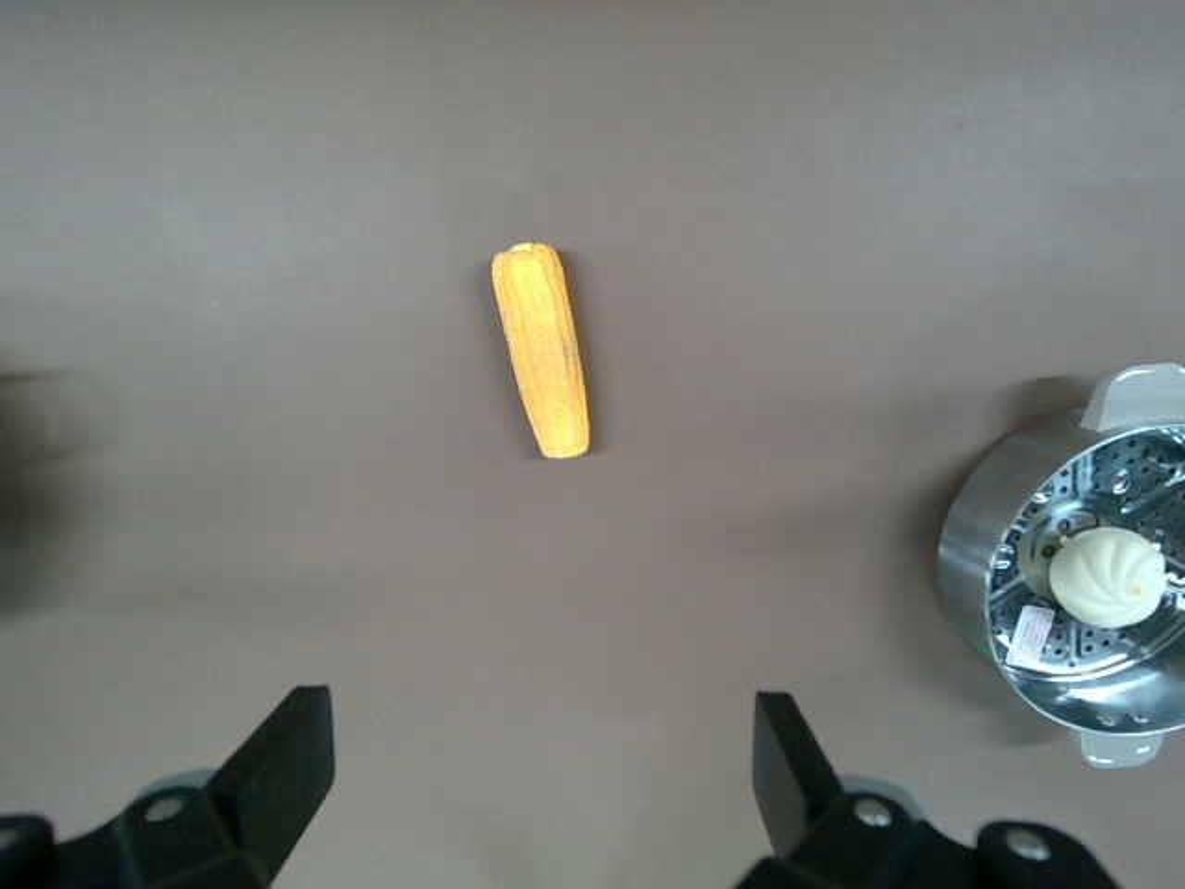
In reality, the corn is five centimetres wide.
Measured end to end, the corn is approximately fifteen centimetres.
The corn lies at roughly forty-nine centimetres from the camera.
